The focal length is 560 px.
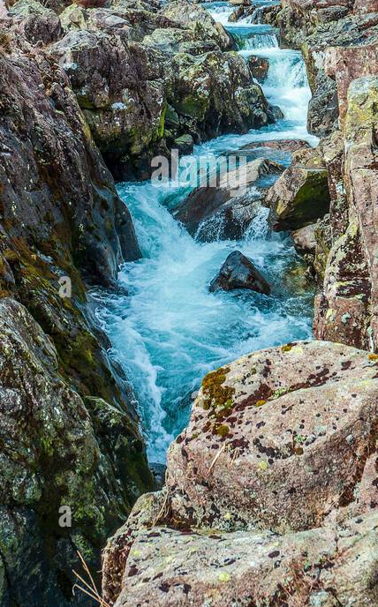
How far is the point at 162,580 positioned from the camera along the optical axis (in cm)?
354

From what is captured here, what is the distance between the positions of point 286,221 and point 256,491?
12.2m

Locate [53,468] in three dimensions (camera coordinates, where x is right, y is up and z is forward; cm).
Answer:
(-161, -192, 710)

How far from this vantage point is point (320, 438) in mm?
4175

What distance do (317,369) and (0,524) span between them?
12.9ft

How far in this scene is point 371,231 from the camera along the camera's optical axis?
797 cm

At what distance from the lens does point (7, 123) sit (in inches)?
425

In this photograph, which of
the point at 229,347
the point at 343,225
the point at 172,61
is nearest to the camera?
the point at 343,225

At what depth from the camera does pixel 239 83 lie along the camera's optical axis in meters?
25.7

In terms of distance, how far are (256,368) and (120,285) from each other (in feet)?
32.9

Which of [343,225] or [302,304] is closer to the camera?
[343,225]

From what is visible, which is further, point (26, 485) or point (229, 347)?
point (229, 347)

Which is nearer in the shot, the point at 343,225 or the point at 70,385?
the point at 70,385

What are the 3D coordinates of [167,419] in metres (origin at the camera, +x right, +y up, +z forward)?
(-0.42, -2.22, 11.56)

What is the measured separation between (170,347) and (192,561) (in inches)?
382

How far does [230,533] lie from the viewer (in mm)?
4044

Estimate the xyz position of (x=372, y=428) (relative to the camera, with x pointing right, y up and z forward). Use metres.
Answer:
(1.32, -0.87, 4.20)

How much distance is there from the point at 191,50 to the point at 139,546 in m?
25.1

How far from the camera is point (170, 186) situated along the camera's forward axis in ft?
64.7

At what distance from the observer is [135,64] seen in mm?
19480

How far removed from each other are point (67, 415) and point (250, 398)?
3.45 meters

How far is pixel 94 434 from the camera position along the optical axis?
25.7 ft

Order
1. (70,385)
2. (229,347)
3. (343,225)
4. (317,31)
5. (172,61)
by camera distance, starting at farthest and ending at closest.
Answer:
(317,31) > (172,61) > (229,347) > (343,225) > (70,385)
